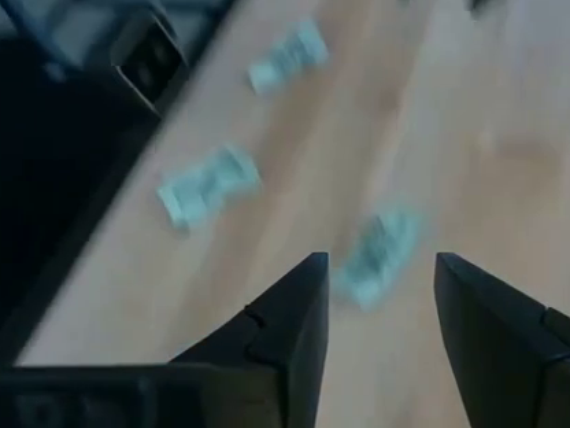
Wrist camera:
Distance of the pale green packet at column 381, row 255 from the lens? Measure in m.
Around 0.203m

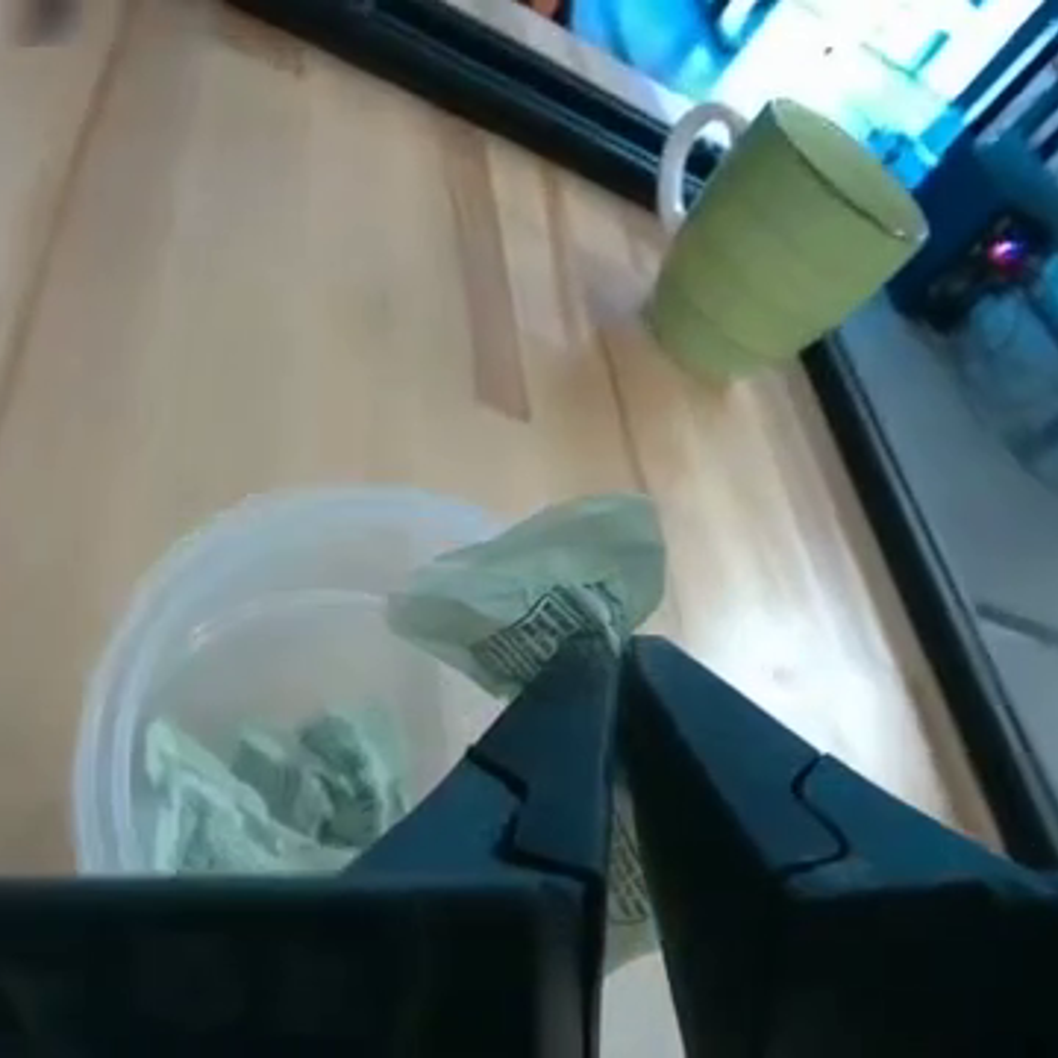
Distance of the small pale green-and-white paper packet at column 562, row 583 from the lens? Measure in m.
Around 0.125m

